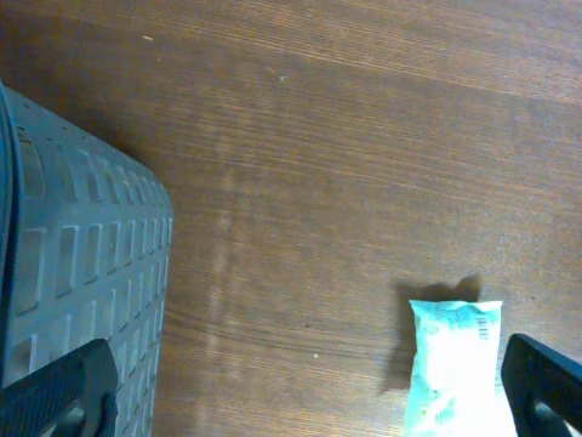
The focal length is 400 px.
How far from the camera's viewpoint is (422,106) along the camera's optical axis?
0.358 metres

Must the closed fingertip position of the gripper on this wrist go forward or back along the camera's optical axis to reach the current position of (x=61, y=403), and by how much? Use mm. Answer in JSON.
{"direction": "back", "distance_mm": 18}

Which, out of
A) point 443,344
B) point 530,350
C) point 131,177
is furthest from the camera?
point 443,344

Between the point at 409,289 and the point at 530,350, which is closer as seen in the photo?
the point at 530,350

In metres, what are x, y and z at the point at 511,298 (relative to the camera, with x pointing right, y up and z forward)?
(0.208, -0.075, 0.359)

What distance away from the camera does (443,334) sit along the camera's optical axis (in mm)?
328

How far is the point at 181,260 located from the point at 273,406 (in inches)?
6.41

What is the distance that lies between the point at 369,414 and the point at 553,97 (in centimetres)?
34.5

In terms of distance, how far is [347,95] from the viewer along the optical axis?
36.1 cm

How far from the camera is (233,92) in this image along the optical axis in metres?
0.366

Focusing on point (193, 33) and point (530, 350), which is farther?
point (193, 33)

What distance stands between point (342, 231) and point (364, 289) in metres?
0.058

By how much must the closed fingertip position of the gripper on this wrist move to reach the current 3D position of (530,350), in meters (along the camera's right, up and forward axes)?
(0.048, 0.005, -0.013)

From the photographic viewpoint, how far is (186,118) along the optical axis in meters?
0.368

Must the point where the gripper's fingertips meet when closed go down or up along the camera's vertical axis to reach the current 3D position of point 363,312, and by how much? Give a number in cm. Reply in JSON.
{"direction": "down", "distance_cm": 5.4}

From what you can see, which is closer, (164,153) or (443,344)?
(443,344)

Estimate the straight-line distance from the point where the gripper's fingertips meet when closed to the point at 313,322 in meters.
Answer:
0.281

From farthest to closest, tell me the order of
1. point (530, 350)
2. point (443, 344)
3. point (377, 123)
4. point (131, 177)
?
1. point (377, 123)
2. point (443, 344)
3. point (131, 177)
4. point (530, 350)

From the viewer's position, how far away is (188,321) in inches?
14.71

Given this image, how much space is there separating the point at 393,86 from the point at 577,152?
0.184 meters

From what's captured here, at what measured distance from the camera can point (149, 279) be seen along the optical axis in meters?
0.294

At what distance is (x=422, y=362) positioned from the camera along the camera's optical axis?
33.8 centimetres

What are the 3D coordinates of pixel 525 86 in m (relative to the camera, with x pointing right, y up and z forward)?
(0.219, 0.123, 0.353)

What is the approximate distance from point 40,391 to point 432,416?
341 mm

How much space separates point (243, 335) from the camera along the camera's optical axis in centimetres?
37.2

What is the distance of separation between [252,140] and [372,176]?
0.116 meters

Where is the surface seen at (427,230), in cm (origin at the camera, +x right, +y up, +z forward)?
(12.7, -1.1, 36.1)
